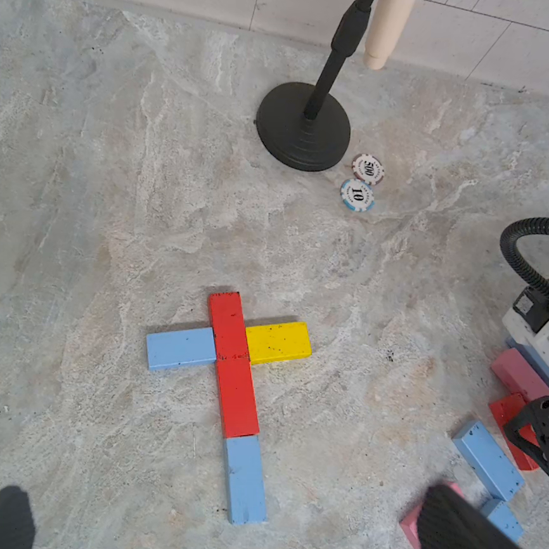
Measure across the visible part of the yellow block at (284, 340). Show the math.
Actual span ≈ 5.7 cm
Edge pixels: (248, 346), (309, 337)
Apparent span = √((309 − 248)² + (346 − 337)²) = 62 px
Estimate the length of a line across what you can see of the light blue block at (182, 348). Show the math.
Actual span ≈ 5.8 cm
Edge pixels: (147, 352), (214, 345)
Apparent span = √((214 − 147)² + (352 − 345)²) = 67 px
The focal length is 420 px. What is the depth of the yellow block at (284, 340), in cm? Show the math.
Depth = focal length × actual span ÷ apparent span = 420 × 5.7 ÷ 62 = 38.6 cm
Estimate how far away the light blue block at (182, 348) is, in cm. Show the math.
Depth = focal length × actual span ÷ apparent span = 420 × 5.8 ÷ 67 = 36.4 cm
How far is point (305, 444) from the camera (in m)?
0.369
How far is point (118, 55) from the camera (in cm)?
49.0
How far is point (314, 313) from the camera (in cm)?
41.4
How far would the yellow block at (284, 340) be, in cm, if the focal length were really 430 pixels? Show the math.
Depth = focal length × actual span ÷ apparent span = 430 × 5.7 ÷ 62 = 39.5 cm
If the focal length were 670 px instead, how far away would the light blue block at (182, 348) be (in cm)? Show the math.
Depth = focal length × actual span ÷ apparent span = 670 × 5.8 ÷ 67 = 58.0 cm
